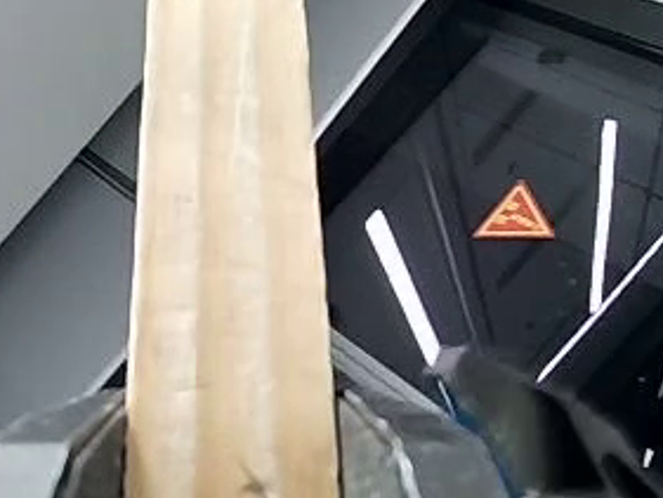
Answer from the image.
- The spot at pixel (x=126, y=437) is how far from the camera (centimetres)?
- The picture puts the spot at pixel (x=126, y=437) at a depth of 8.2cm.
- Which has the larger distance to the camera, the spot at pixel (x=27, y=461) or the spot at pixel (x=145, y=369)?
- Of the spot at pixel (x=27, y=461) and the spot at pixel (x=145, y=369), the one with the larger depth is the spot at pixel (x=145, y=369).
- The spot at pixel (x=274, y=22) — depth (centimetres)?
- The range from the camera to the spot at pixel (x=274, y=22) is 12.0cm.
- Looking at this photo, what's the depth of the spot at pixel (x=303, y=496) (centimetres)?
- The camera sees the spot at pixel (x=303, y=496) at a depth of 8.3cm.
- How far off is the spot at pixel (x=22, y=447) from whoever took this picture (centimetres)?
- The distance between the lens and the spot at pixel (x=22, y=447) is 6.6cm.
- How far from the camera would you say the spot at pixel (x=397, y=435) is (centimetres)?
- The camera sees the spot at pixel (x=397, y=435) at a depth of 7.2cm.
